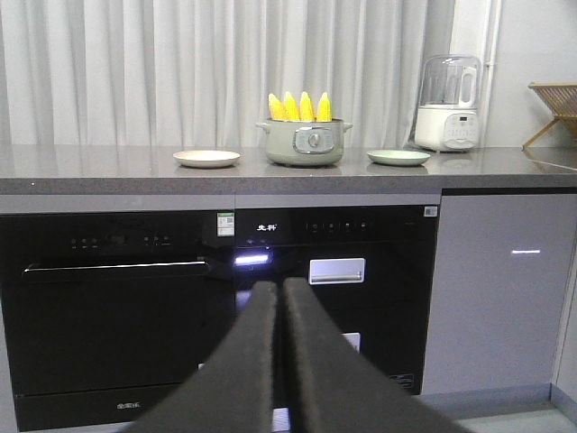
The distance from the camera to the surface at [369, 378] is 7.3 cm.
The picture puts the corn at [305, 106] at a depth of 144.2 cm.
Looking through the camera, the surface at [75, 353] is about 119.3 cm away.
